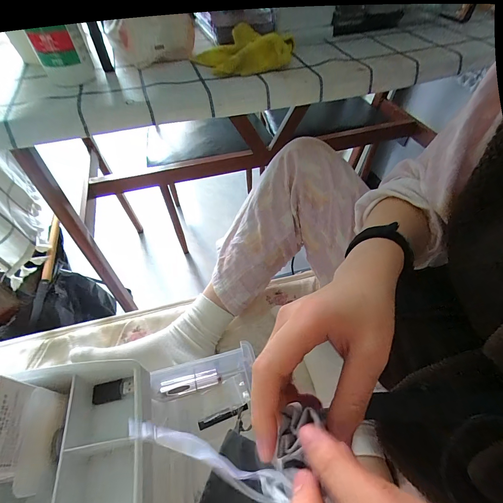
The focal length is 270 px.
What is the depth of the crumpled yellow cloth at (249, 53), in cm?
39.8
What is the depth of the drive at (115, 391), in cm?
29.0
